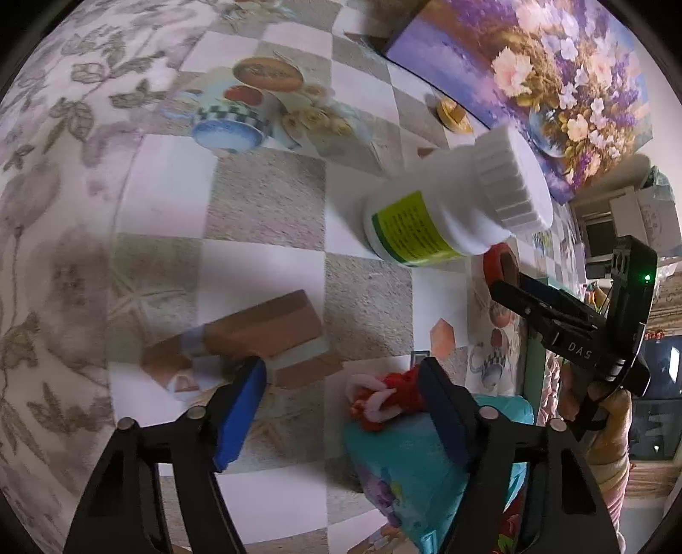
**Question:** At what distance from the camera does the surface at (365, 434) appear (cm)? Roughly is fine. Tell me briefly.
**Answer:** The surface at (365, 434) appears at a camera distance of 13 centimeters.

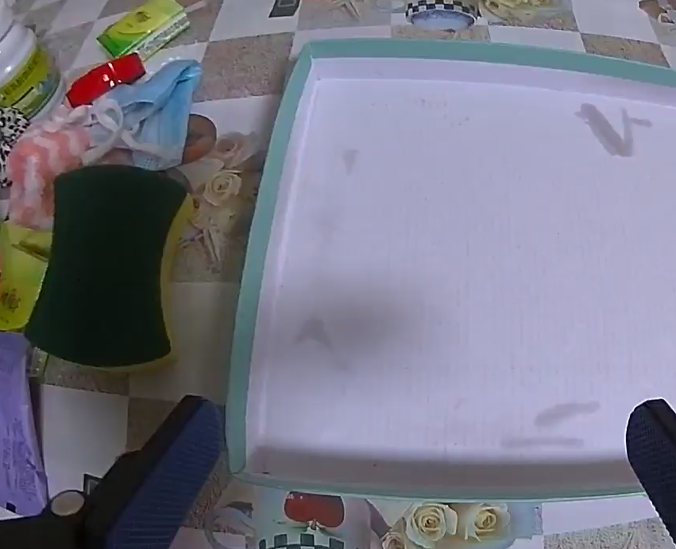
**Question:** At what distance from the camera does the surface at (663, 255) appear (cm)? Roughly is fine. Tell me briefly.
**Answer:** The surface at (663, 255) appears at a camera distance of 21 centimeters.

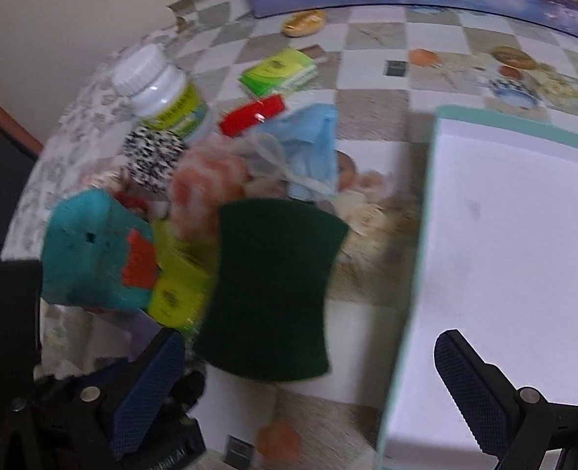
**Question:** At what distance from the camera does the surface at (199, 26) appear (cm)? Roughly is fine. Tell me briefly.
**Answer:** The surface at (199, 26) appears at a camera distance of 40 centimeters.

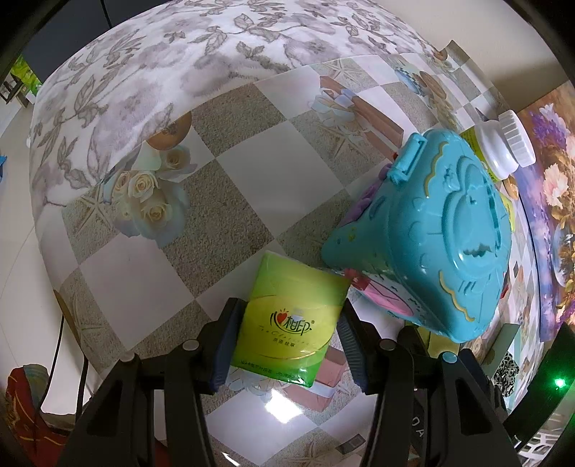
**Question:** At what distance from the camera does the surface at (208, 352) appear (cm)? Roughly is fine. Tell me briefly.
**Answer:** The surface at (208, 352) appears at a camera distance of 7 centimeters.

